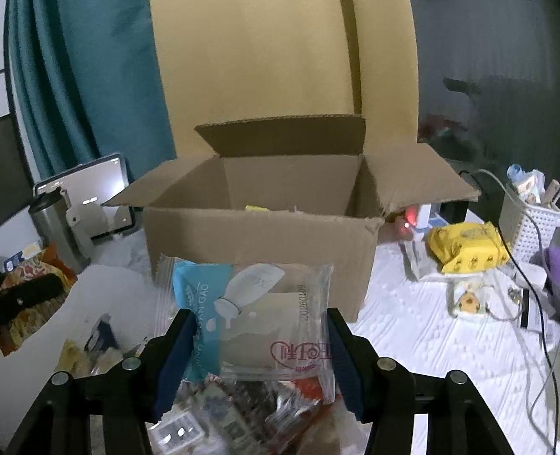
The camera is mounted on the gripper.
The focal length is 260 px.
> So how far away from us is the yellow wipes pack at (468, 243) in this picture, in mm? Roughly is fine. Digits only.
285
